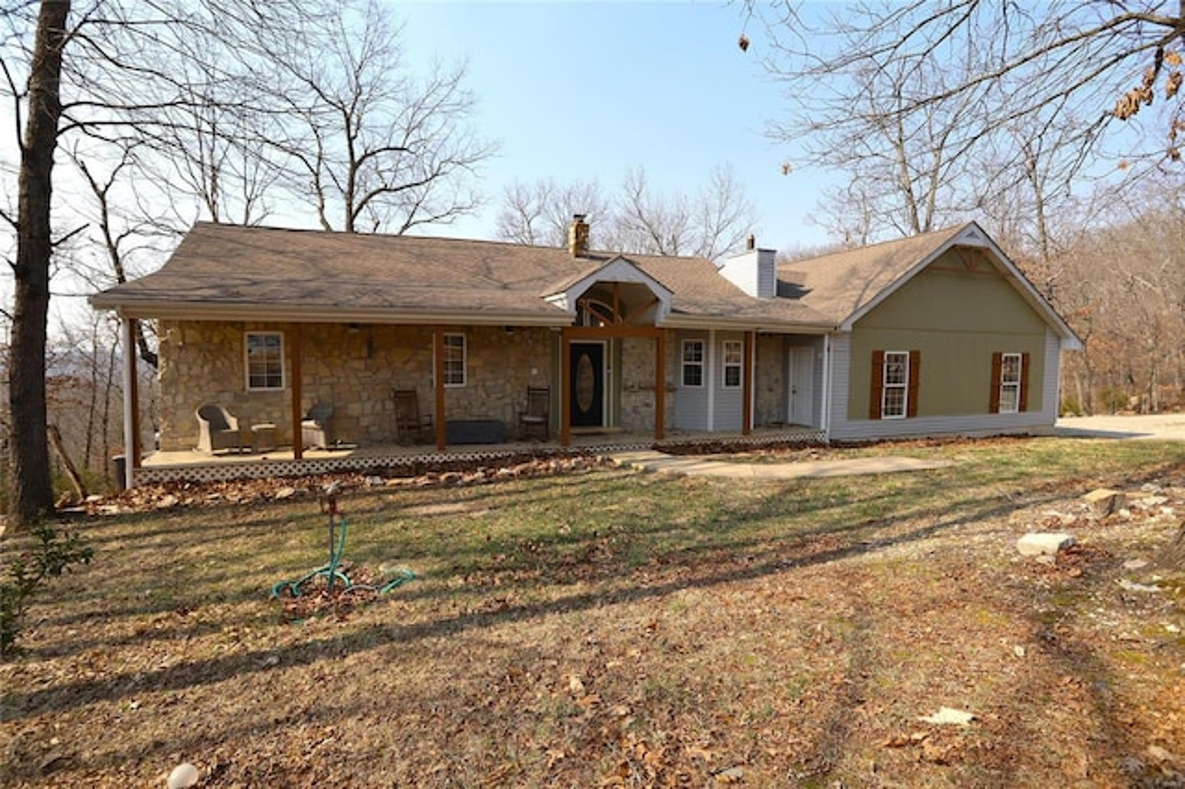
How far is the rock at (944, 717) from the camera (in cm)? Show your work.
Endpoints: (922, 716), (975, 717)
True size ≈ 25.6 cm
Size in pixels = √((975 − 922)² + (717 − 716)²) = 53 px
Focal length ≈ 660 px
Depth = focal length × true size / size in pixels = 660 × 25.6 / 53 = 318.8 cm
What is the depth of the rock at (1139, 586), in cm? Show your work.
Endpoints: (1117, 582), (1161, 591)
True size ≈ 31.2 cm
Size in pixels = √((1161 − 1117)² + (591 − 582)²) = 45 px
Depth = focal length × true size / size in pixels = 660 × 31.2 / 45 = 457.6 cm
